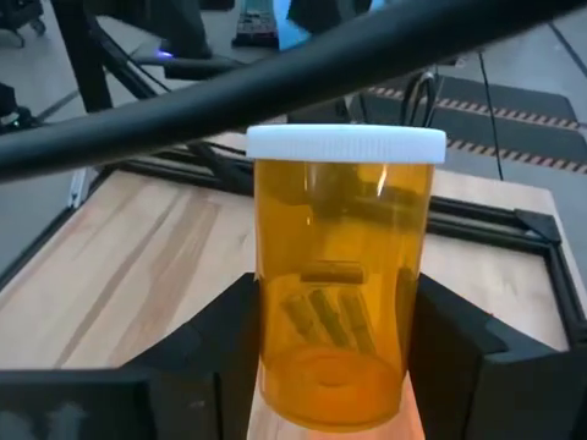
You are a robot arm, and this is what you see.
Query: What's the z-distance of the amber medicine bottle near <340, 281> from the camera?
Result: approximately 8.6 centimeters
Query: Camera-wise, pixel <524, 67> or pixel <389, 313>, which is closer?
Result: pixel <389, 313>
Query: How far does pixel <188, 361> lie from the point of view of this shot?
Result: approximately 6.1 centimeters
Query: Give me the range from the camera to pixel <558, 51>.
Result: approximately 397.3 centimeters
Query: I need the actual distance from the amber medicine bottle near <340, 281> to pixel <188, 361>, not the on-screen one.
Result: approximately 3.7 centimeters
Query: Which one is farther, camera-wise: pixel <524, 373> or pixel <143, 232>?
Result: pixel <143, 232>
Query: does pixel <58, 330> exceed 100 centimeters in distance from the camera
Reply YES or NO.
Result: NO
